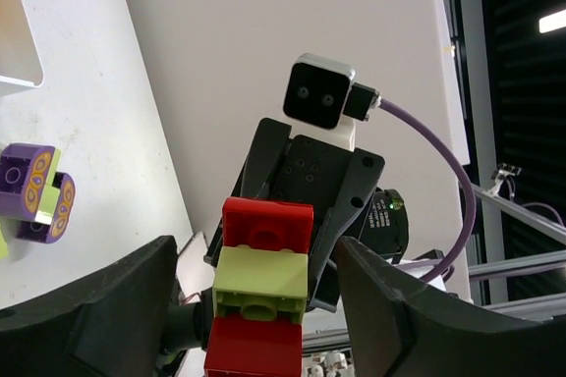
### If the purple rounded brick seen at (22, 172) and the red block seen at (261, 225) were slid sideways until both sat on one line of sight from the camera, which would be hidden behind the other, the red block seen at (261, 225) or the purple rounded brick seen at (22, 172)?
the purple rounded brick

### Scanning the photo from the right edge inward, does the red block seen at (261, 225) show up earlier than the purple rounded brick seen at (22, 172)?
yes

### Suppose you skip the red block seen at (261, 225) except when it is farther from the camera than the purple rounded brick seen at (22, 172). Do you skip the red block seen at (261, 225)?
yes

### Pushing the purple rounded brick seen at (22, 172) rightward: does that bring it nearer the image centre?
yes

